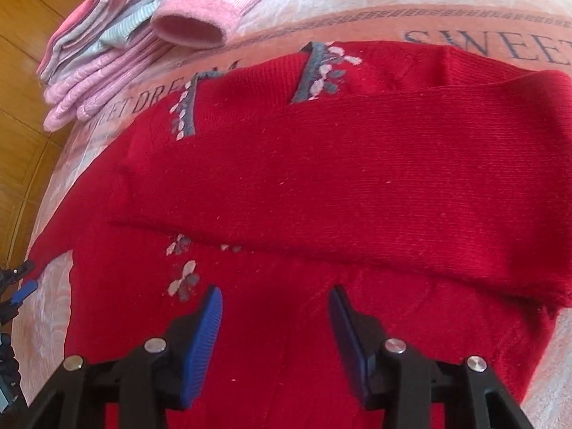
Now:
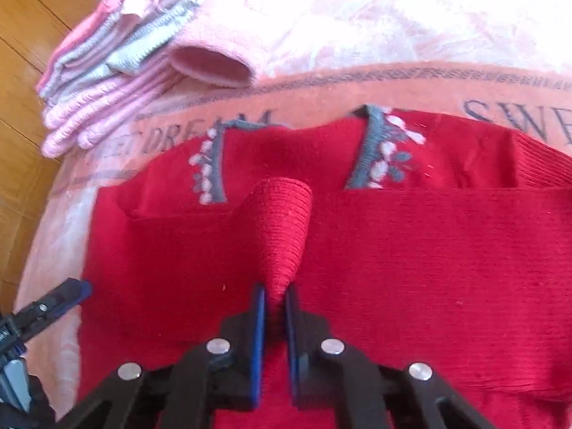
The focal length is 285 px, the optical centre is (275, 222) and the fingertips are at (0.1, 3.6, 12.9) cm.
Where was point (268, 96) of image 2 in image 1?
[236, 51]
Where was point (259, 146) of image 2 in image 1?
[224, 87]
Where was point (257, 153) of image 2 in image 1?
[222, 93]
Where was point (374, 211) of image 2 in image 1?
[308, 115]
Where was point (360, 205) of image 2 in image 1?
[296, 114]
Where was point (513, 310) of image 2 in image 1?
[450, 191]
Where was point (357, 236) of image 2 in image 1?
[292, 137]
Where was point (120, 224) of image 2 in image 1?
[111, 172]
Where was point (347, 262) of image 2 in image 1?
[283, 159]
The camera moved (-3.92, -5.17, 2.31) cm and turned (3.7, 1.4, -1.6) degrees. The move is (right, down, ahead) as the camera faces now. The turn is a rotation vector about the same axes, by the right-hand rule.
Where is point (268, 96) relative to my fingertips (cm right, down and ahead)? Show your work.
Same point in image 1: (236, 51)
Lens distortion: too large to triangulate
Depth by eye ~ 27.5 cm
Right of the camera ~ -0.8 cm
Down from the camera ~ -13.0 cm
From the fingertips = (right, down, depth) - fingertips = (-0.8, -13.0, 27.5) - (0.1, 3.6, 12.9) = (-0.9, -16.6, 14.6) cm
Between the fingers? no
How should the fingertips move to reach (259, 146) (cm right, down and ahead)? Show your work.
Same point in image 1: (224, 87)
Lens distortion: too large to triangulate
Depth by eye ~ 23.2 cm
Right of the camera = (x - centre x) * depth / focal length = (259 - 275) * 23.2 / 285 = -1.3 cm
Down from the camera = (y - centre y) * depth / focal length = (146 - 222) * 23.2 / 285 = -6.2 cm
From the fingertips = (right, down, depth) - fingertips = (-1.3, -6.2, 23.2) - (0.1, 3.6, 12.9) = (-1.4, -9.8, 10.3) cm
Between the fingers? no
